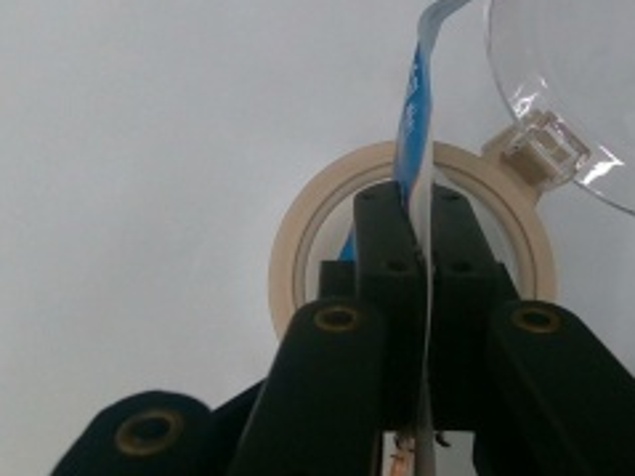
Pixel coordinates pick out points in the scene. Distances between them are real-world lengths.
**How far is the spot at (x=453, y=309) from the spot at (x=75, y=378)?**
20.1 centimeters.

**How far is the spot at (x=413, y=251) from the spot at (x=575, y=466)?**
4.7 centimeters.

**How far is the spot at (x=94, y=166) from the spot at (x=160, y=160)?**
2.7 centimeters.

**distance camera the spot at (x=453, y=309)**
8.5 centimeters.

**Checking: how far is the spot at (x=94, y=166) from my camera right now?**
24.9 centimeters.

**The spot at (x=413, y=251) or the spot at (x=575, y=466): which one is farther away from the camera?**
The spot at (x=413, y=251).

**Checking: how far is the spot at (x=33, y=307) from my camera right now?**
24.3 centimeters.

